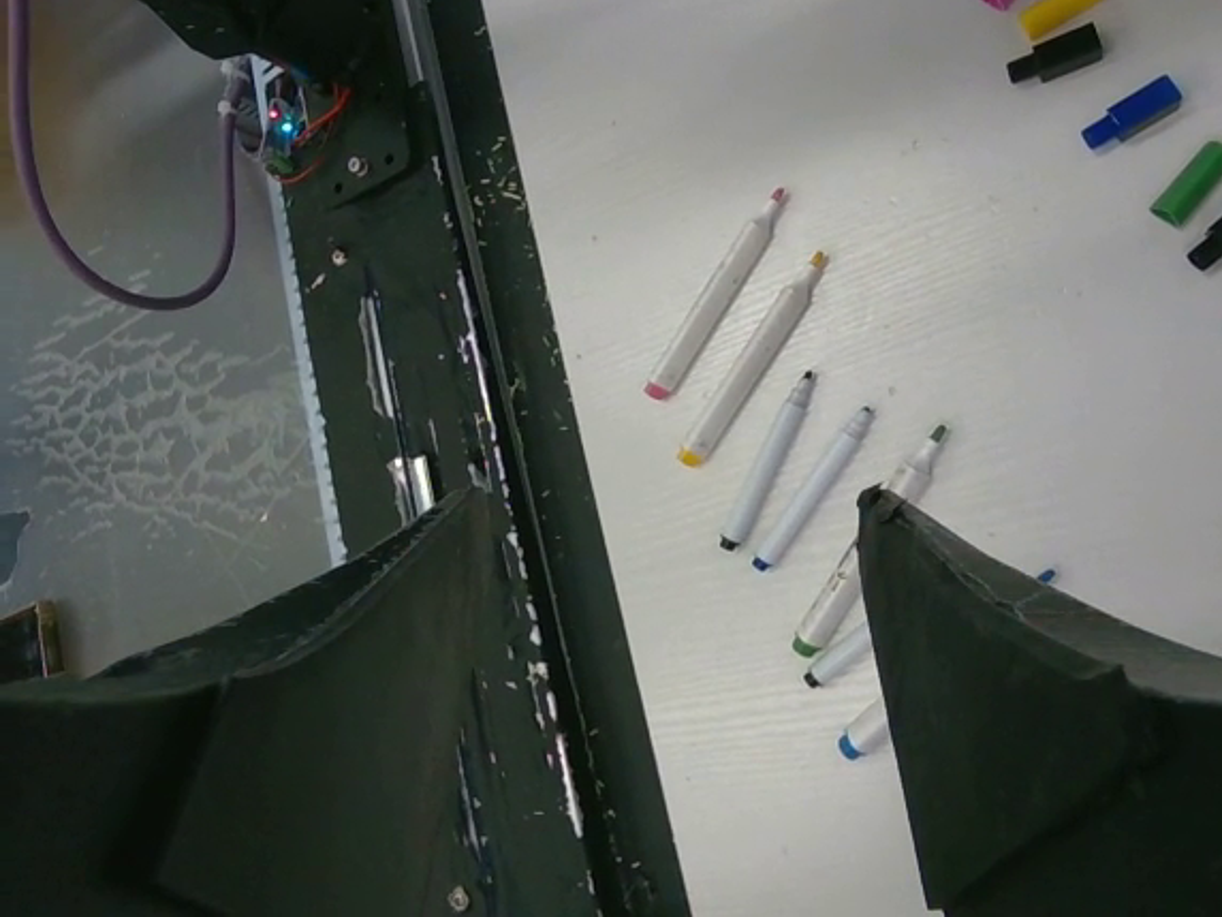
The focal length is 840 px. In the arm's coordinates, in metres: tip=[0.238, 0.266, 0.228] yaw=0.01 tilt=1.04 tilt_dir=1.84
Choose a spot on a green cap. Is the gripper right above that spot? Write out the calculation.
Green cap: at (1193, 184)
Going straight down, the gripper lands at: (887, 492)
Gap right in the image: about 0.116 m
Gap up in the image: about 0.112 m
Image right, in the arm's axes = (cos(yaw), sin(yaw)) = (cos(0.01), sin(0.01)) = (1.000, 0.010)
Image up, in the arm's axes = (-sin(yaw), cos(yaw)) = (-0.010, 1.000)
Move = gap right * image right + gap up * image up = 0.116 * (1.000, 0.010) + 0.112 * (-0.010, 1.000) = (0.115, 0.113) m
Goal = tip + move = (0.238, 0.266) + (0.115, 0.113) = (0.353, 0.379) m
Length of the move = sqrt(0.115^2 + 0.113^2) = 0.161 m
Lined up (within 0.02 m)? 0.161 >= 0.02, so no
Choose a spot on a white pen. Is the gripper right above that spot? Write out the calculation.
White pen: at (753, 242)
Going straight down, the gripper lands at: (887, 492)
Gap right in the image: about -0.055 m
Gap up in the image: about 0.112 m
Image right, in the arm's axes = (cos(yaw), sin(yaw)) = (cos(0.01), sin(0.01)) = (1.000, 0.010)
Image up, in the arm's axes = (-sin(yaw), cos(yaw)) = (-0.010, 1.000)
Move = gap right * image right + gap up * image up = -0.055 * (1.000, 0.010) + 0.112 * (-0.010, 1.000) = (-0.056, 0.111) m
Goal = tip + move = (0.238, 0.266) + (-0.056, 0.111) = (0.182, 0.377) m
Length of the move = sqrt((-0.056)^2 + 0.111^2) = 0.124 m
Lined up (within 0.02 m)? 0.124 >= 0.02, so no
